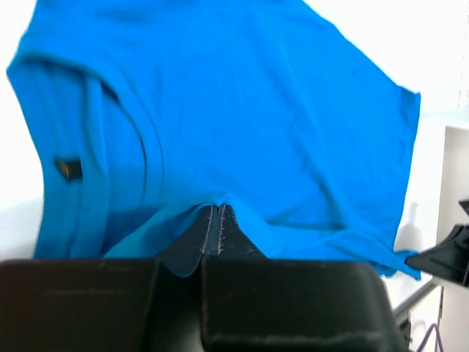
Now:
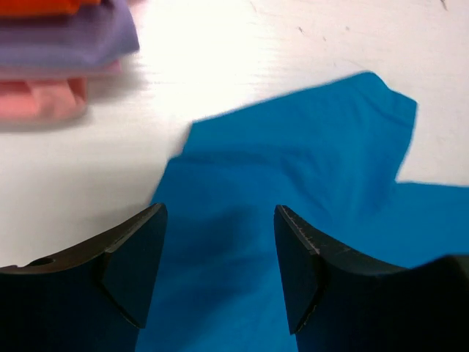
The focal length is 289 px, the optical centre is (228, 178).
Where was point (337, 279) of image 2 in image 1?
on the gripper
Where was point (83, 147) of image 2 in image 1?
out of view
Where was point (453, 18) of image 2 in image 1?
out of view
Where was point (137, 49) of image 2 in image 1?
out of view
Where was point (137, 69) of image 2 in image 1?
out of view
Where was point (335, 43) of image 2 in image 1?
out of view
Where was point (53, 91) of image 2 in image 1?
out of view
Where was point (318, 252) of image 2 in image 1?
on the gripper
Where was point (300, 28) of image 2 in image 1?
out of view
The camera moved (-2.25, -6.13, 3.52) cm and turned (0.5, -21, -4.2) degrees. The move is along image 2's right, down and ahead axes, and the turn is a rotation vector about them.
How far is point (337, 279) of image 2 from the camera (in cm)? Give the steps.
Match in image 1: it moves with the camera, so can't triangulate
Depth by eye ≈ 6.2 cm
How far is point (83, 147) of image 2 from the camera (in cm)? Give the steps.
Match in image 1: out of view, so can't triangulate
Depth by eye ≈ 16.6 cm
